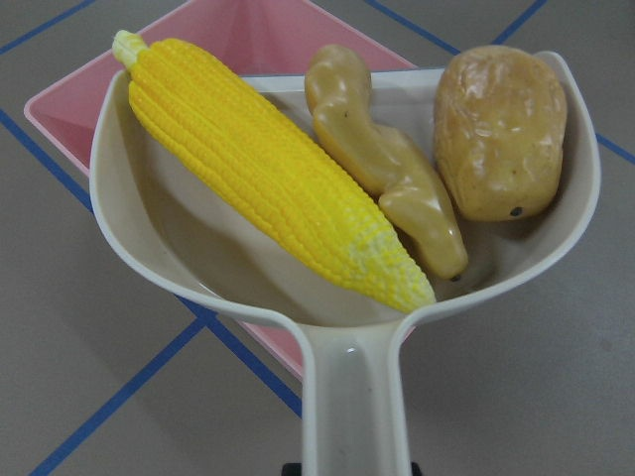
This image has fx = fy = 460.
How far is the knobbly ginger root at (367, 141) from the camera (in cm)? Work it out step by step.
Real size ~ 10.3 cm
Edges: (313, 59), (457, 277)
Apparent size = sqrt((457 - 313)**2 + (277 - 59)**2) = 261 px
Depth = focal length * real size / apparent size = 460 * 10.3 / 261 = 18.2 cm
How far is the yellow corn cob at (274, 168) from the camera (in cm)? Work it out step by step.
Real size ~ 3.9 cm
Edges: (237, 210), (305, 134)
Apparent size = sqrt((305 - 237)**2 + (210 - 134)**2) = 102 px
Depth = focal length * real size / apparent size = 460 * 3.9 / 102 = 17.6 cm
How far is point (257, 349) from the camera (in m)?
0.371
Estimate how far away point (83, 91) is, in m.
0.372
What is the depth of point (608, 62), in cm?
53.0
